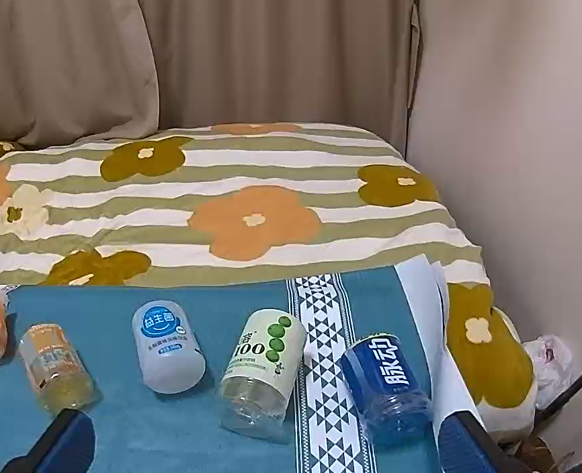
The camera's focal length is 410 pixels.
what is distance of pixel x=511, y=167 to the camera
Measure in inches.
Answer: 35.8 in.
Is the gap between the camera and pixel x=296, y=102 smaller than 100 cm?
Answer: Nope.
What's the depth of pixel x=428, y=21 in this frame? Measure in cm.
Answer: 121.5 cm.
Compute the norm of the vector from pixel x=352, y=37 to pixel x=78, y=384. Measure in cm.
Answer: 143.4 cm.
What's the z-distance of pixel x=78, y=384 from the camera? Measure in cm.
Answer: 33.8 cm.
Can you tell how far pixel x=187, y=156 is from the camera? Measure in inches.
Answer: 45.3 in.
